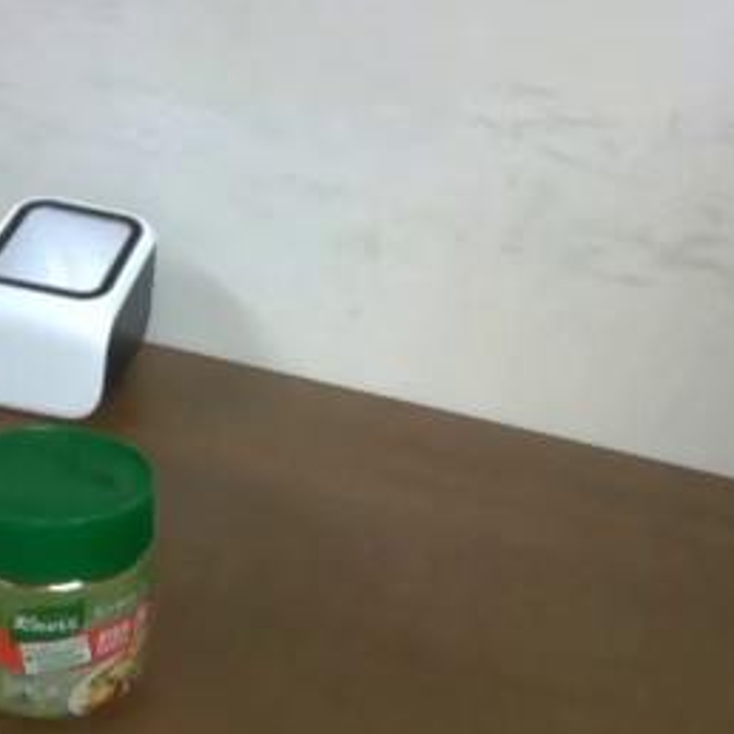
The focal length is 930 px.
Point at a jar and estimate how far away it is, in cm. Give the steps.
Position in the image: (52, 487)
Edges: (49, 428), (49, 715)
Size in the image = 715 - 428 = 287 px
Actual size ~ 10.0 cm
Depth = focal length * actual size / size in the image = 930 * 10.0 / 287 = 32.4 cm
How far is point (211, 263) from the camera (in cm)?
60.9
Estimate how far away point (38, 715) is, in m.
0.32
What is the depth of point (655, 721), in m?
0.39
